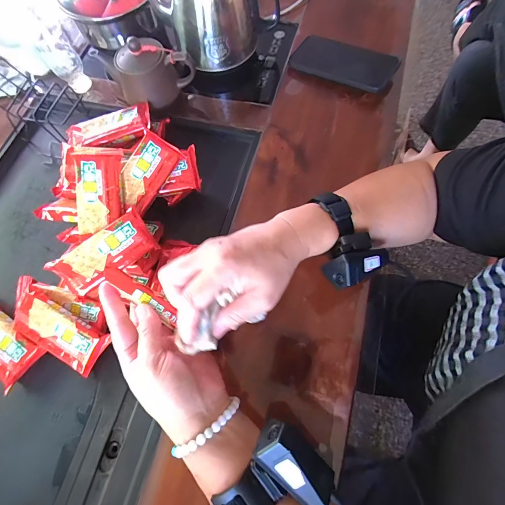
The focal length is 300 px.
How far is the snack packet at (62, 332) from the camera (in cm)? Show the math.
Edge pixels: (17, 281), (110, 344)
Actual span across the line of sight ≈ 13.2 cm
Apparent span = √((110 - 17)² + (344 - 281)²) = 112 px
Depth = focal length × actual span / apparent span = 300 × 13.2 / 112 = 35.4 cm
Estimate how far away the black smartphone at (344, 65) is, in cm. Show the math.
Edge pixels: (293, 51), (392, 77)
Actual span across the line of sight ≈ 16.0 cm
Apparent span = √((392 - 293)² + (77 - 51)²) = 102 px
Depth = focal length × actual span / apparent span = 300 × 16.0 / 102 = 47.1 cm
